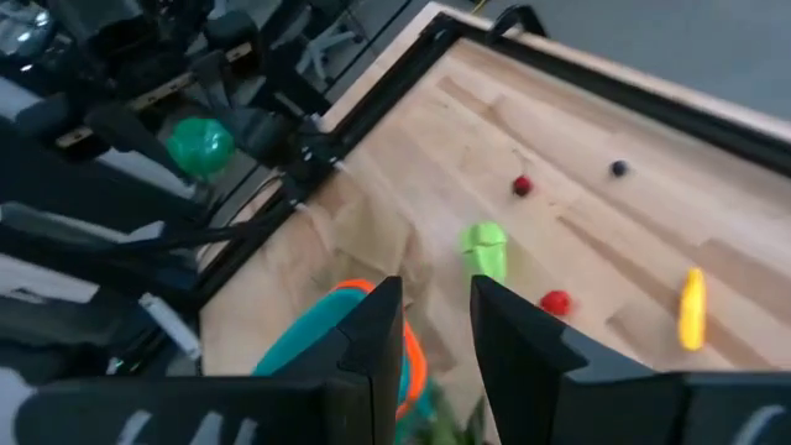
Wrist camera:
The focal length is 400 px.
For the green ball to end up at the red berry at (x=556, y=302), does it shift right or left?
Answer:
right
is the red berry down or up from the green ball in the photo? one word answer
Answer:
down
